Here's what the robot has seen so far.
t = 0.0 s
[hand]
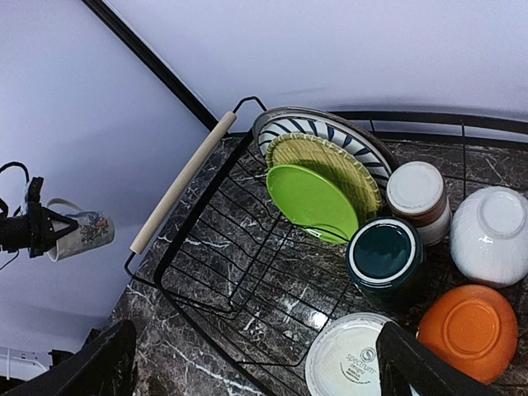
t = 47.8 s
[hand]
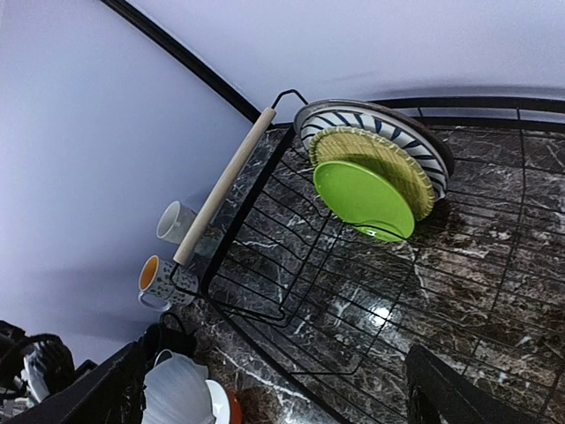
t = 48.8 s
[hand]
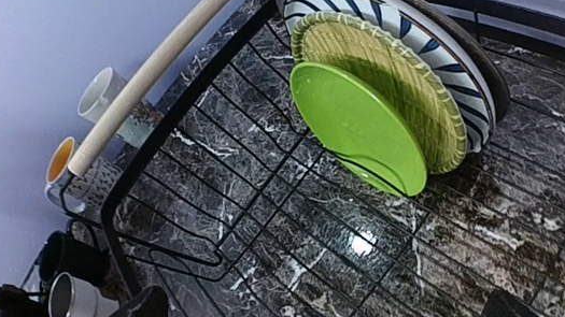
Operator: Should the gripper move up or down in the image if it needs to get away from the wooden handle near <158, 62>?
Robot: down
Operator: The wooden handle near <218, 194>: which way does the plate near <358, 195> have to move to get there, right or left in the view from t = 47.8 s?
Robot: left
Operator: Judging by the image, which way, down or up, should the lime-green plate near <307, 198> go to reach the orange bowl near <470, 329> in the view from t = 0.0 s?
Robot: down
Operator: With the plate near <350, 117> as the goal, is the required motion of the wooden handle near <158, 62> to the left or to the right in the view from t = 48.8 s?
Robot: right
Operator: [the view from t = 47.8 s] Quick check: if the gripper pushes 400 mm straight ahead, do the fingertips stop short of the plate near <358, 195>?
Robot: No.
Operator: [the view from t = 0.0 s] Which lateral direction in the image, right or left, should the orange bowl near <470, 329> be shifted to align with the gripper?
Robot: left
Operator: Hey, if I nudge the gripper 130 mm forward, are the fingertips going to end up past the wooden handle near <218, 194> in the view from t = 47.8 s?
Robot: No.
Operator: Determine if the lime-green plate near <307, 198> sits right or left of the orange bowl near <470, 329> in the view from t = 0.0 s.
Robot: left
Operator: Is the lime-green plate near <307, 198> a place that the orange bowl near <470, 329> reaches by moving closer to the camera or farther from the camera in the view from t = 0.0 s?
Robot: farther
